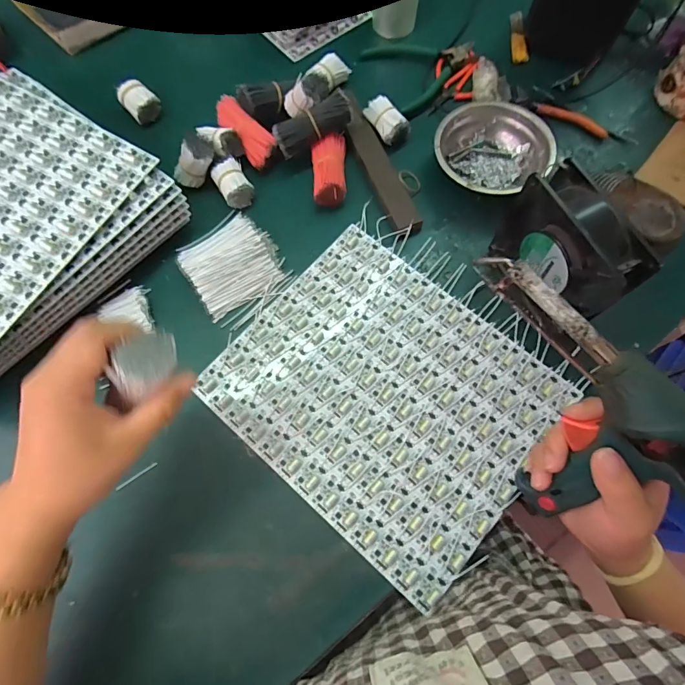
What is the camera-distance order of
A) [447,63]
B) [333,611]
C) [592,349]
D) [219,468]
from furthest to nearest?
[447,63]
[219,468]
[333,611]
[592,349]

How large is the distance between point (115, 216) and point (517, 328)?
1.324ft

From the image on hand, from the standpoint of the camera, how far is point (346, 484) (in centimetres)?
36.6

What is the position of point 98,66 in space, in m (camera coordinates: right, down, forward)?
(-0.336, -0.381, 0.564)

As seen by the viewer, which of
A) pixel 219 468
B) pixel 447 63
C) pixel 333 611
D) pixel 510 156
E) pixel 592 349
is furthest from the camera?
pixel 447 63

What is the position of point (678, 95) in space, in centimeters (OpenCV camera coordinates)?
(41.5, -30.4, 50.5)

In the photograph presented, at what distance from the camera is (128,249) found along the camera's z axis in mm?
406

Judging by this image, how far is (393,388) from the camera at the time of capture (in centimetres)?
39.3

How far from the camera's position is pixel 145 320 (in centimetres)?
41.1

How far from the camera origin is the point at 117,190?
0.386 metres

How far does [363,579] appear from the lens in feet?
1.131

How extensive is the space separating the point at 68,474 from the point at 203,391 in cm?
16.8

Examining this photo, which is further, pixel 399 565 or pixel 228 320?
pixel 228 320

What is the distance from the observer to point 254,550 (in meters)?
0.352

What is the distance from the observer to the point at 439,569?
1.130 feet

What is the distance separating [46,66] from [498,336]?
67.2cm

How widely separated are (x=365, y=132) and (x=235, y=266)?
0.224m

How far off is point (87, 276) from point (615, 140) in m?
0.616

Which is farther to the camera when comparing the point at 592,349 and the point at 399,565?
the point at 399,565

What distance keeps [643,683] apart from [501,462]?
18.7 centimetres

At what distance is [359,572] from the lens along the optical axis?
1.135 feet

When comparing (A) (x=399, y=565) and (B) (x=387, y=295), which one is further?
(B) (x=387, y=295)

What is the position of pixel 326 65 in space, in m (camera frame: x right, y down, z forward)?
(-0.020, -0.342, 0.505)
